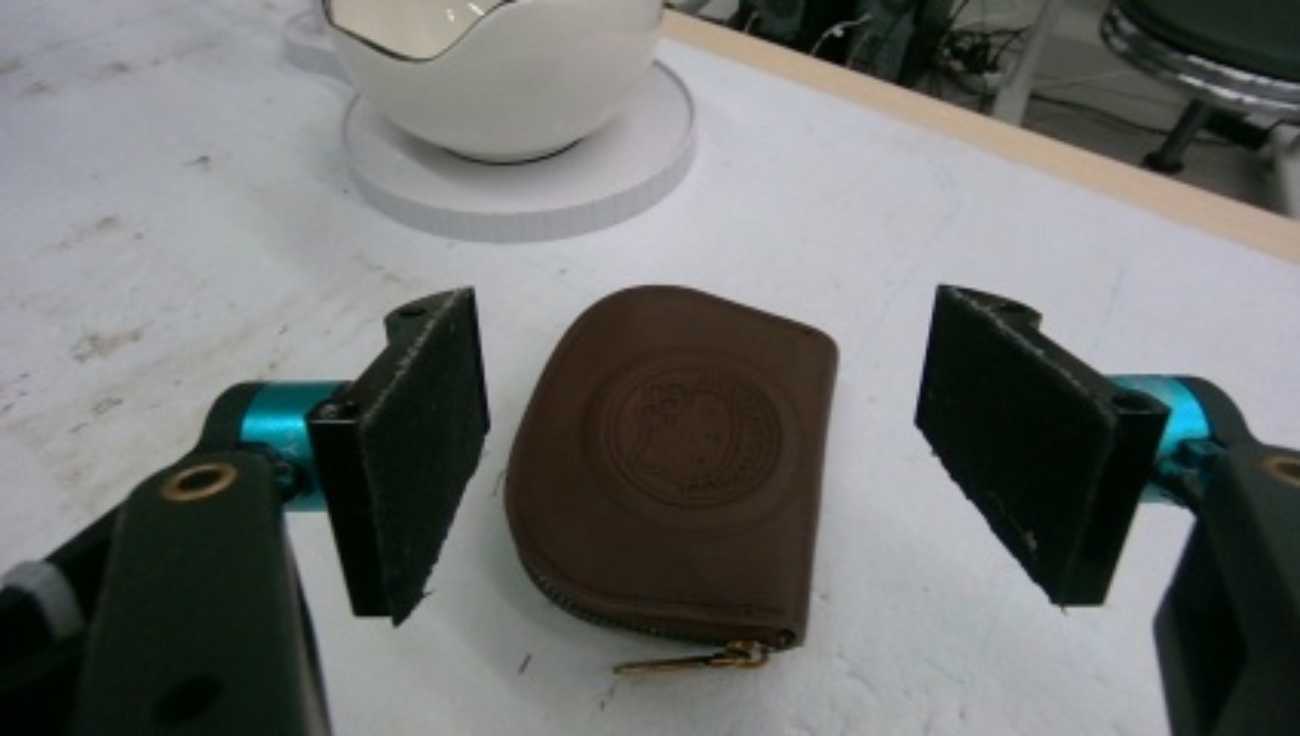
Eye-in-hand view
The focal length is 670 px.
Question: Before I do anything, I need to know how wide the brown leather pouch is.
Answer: 8.0 centimeters

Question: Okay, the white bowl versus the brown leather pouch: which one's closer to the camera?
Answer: The brown leather pouch

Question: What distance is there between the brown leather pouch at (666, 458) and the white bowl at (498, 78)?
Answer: 15.0 centimeters

